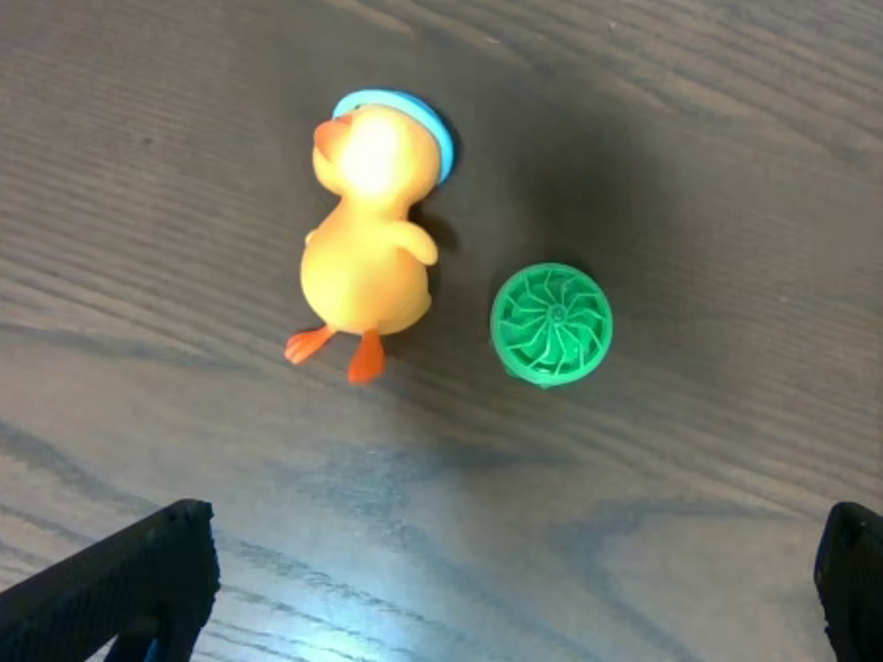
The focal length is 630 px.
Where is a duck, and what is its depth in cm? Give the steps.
Location: (384, 156)
Edge pixels: (353, 382), (391, 91)
Size in the image = √((391 − 353)² + (382 − 91)²) = 293 px
Actual size ≈ 12.0 cm
Depth = focal length × actual size / size in the image = 630 × 12.0 / 293 = 25.8 cm
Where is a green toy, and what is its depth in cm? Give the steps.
Location: (549, 312)
Edge pixels: (551, 263), (551, 386)
Size in the image = 386 − 263 = 123 px
Actual size ≈ 5.2 cm
Depth = focal length × actual size / size in the image = 630 × 5.2 / 123 = 26.6 cm
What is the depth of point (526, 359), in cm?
26.1
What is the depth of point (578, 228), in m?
0.30
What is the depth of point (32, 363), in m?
0.26
